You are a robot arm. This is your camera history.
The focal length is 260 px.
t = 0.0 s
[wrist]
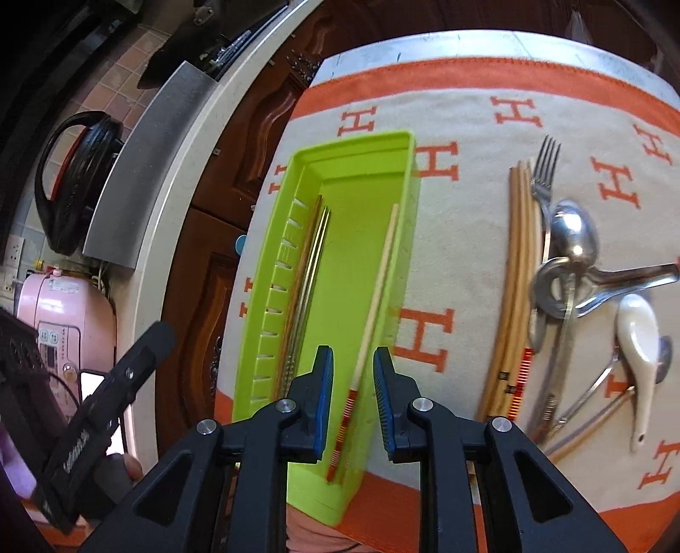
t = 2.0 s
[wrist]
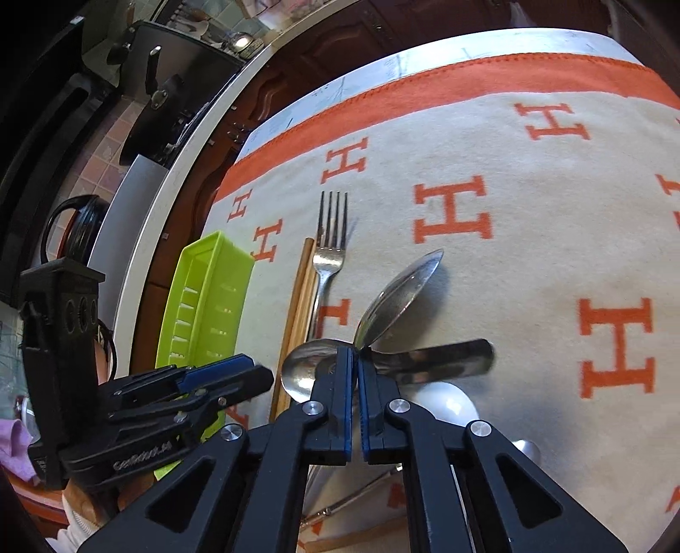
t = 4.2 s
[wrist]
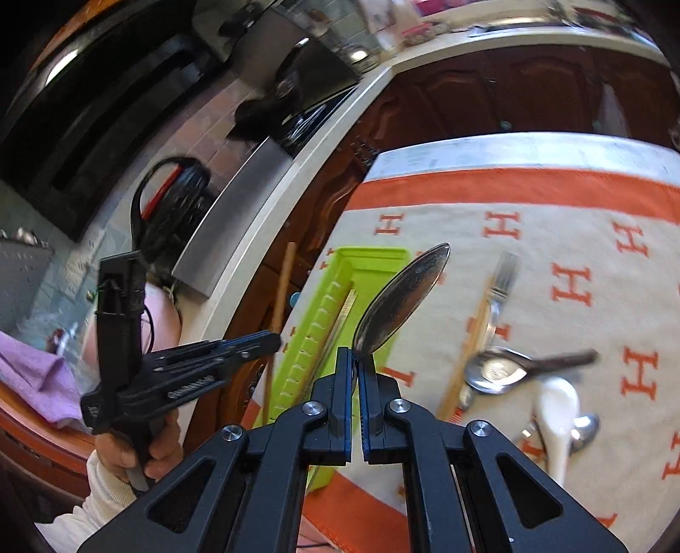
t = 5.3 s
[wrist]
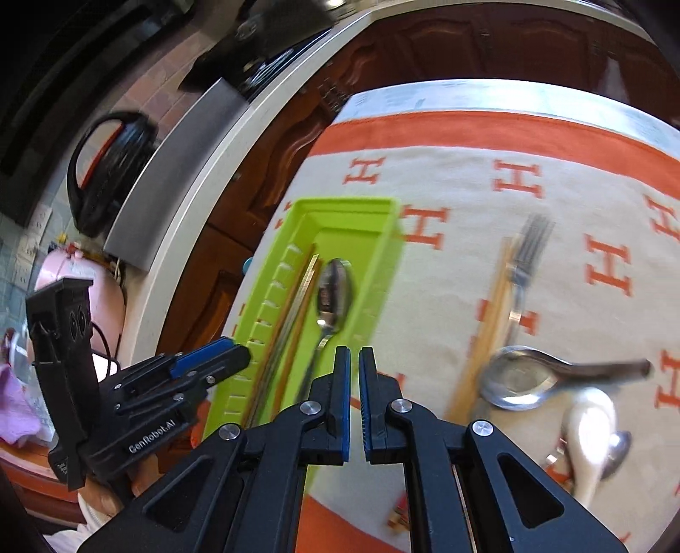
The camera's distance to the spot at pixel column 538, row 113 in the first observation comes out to 0.156 meters.
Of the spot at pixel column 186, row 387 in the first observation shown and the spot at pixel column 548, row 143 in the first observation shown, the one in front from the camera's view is the spot at pixel column 548, row 143 in the first observation shown.
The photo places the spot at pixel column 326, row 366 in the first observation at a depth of 0.105 meters.
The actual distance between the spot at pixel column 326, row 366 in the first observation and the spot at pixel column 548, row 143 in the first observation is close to 0.246 meters.
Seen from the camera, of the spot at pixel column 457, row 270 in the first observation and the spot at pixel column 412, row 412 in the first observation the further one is the spot at pixel column 457, row 270 in the first observation.
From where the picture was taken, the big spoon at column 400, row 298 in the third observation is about 0.117 meters away.
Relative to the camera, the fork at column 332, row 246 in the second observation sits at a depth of 0.178 meters.
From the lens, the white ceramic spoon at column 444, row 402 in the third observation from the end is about 0.103 meters away.
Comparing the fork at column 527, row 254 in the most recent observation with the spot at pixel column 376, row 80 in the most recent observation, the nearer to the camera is the fork at column 527, row 254 in the most recent observation.
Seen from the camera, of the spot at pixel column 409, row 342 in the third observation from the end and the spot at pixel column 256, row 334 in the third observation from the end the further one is the spot at pixel column 256, row 334 in the third observation from the end.
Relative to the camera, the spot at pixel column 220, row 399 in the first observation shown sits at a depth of 0.271 meters.
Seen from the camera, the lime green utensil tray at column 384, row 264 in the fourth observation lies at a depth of 0.196 meters.
